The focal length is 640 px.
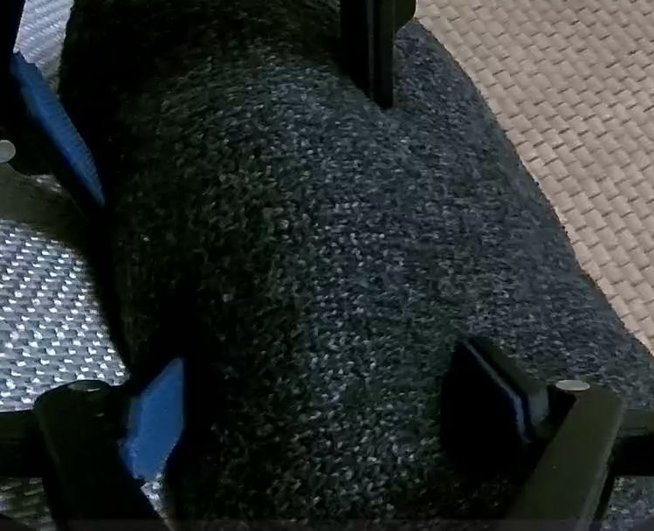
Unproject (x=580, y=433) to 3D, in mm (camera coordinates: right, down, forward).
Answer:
(35, 24, 86)

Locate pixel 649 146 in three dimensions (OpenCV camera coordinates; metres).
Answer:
(0.253, -0.089, 0.471)

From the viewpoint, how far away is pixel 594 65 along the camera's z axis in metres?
0.492

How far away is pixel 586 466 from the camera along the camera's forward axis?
78mm

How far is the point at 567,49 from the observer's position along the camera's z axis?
50.1 cm

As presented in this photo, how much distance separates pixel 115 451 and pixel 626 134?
491 mm

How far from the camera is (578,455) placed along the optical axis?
0.080 metres

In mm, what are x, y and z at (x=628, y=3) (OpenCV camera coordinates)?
(258, -217, 490)

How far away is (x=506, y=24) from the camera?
52.1cm

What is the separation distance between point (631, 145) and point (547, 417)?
0.444m

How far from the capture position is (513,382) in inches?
4.08

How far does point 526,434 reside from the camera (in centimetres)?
9.7

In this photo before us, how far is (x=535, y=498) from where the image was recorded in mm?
73

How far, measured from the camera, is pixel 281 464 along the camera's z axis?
0.111m
